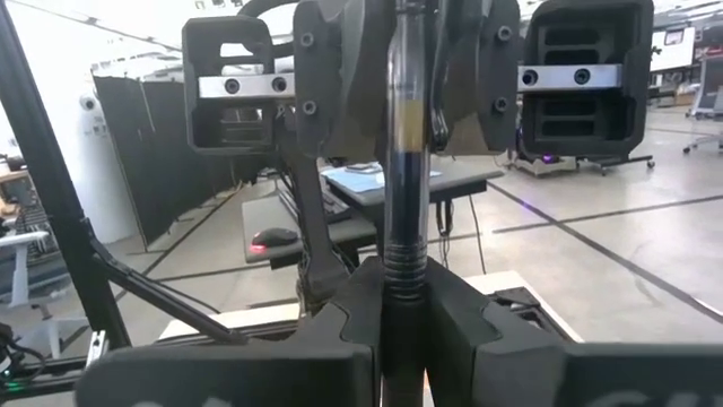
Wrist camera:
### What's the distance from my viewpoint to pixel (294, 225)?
107.8 cm or so.

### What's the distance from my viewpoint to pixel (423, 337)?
8.7 cm or so.

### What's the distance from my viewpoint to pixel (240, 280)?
278.7 cm or so.

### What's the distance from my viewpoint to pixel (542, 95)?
14.7 cm or so.

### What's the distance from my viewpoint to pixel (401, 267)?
8.7 cm or so.

